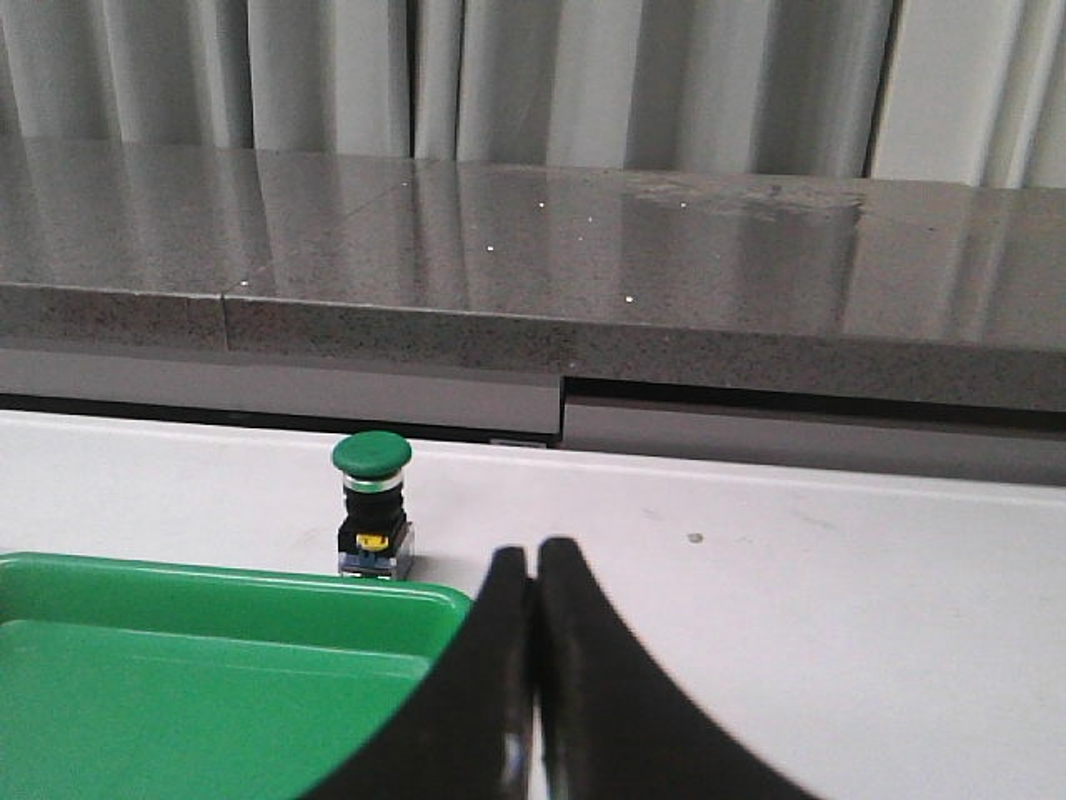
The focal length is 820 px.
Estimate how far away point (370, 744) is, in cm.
6.9
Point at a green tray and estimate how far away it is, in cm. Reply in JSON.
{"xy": [157, 679], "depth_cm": 35.9}
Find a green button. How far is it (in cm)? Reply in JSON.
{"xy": [372, 454], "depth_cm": 39.3}
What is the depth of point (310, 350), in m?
0.544
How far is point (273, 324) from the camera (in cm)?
53.9
